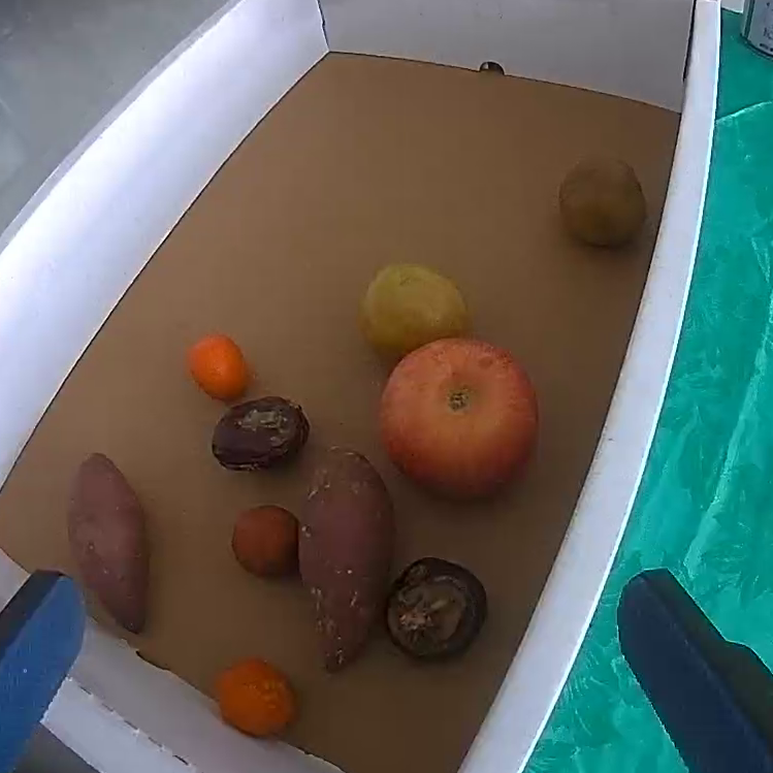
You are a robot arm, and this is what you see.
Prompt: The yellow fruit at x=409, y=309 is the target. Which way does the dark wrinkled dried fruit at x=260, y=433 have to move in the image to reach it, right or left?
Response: right

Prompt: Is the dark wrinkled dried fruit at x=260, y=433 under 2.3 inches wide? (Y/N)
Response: Y

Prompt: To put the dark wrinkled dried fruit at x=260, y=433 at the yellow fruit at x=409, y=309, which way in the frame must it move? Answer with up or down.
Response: up

